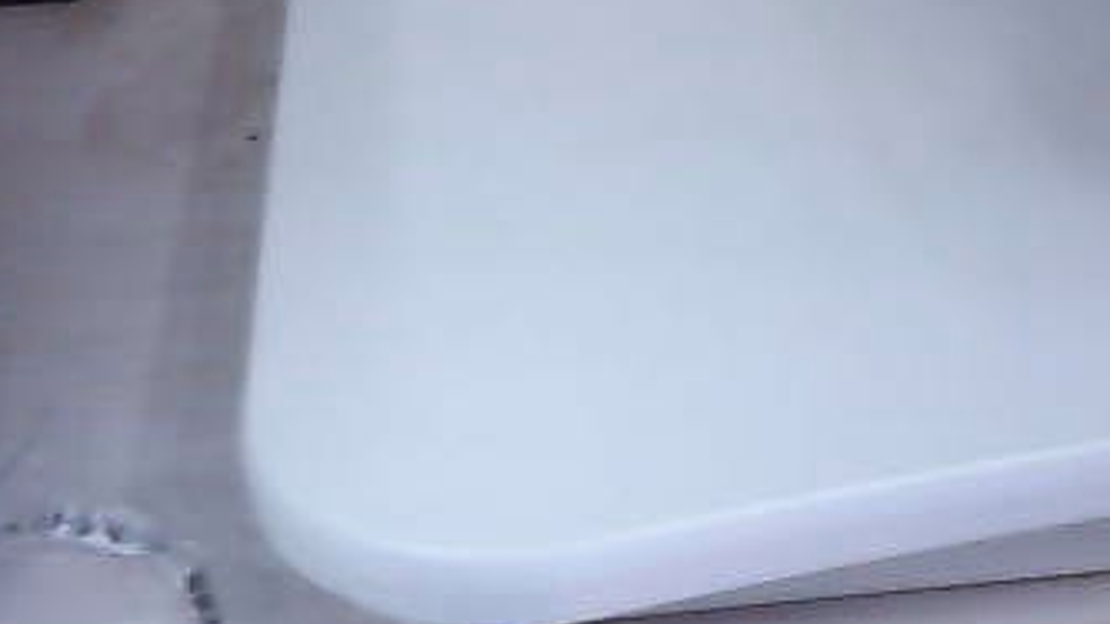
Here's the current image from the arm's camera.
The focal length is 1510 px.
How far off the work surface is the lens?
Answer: 21.9 cm
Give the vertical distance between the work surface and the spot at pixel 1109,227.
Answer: 5.7 cm
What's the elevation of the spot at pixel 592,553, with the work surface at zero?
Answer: 5.5 cm
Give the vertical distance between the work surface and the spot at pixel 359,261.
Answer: 5.8 cm
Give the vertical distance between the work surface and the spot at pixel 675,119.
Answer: 5.7 cm
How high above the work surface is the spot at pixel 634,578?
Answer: 5.0 cm
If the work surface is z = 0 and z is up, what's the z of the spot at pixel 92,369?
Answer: 0.0 cm
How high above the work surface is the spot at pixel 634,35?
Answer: 5.7 cm
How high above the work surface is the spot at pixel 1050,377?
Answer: 5.7 cm
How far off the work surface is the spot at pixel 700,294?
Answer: 5.7 cm
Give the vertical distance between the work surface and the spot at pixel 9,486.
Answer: 0.0 cm
